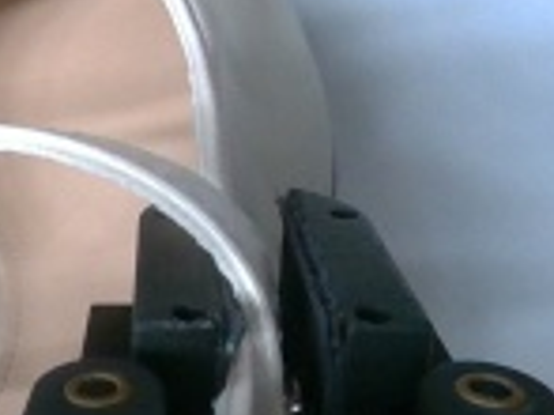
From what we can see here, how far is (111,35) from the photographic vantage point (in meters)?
0.161

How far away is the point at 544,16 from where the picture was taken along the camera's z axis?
16.9 centimetres

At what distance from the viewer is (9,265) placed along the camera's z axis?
0.157m

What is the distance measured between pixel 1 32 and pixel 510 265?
0.113m

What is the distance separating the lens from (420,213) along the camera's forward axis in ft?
0.562

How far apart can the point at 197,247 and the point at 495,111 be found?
0.316 feet

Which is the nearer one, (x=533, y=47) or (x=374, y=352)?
(x=374, y=352)

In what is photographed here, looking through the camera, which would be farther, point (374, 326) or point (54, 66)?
point (54, 66)

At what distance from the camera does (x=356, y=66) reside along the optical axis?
186 mm

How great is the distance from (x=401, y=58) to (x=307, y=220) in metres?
0.094

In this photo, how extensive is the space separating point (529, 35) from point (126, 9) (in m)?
0.080

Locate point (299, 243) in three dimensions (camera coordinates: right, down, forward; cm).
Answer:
(0.2, 0.4, 9.3)

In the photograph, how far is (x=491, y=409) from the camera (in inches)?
2.80

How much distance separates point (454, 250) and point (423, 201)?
12 mm

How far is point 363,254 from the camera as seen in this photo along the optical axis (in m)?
0.089

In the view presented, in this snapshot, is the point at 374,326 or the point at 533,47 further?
the point at 533,47

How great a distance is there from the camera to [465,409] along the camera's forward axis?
0.232 feet

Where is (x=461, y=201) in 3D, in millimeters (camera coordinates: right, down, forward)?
(36, -1, 168)

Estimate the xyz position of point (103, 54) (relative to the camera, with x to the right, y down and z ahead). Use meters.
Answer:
(-0.035, -0.030, 0.161)

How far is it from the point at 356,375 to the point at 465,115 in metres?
0.107

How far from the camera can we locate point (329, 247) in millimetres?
91
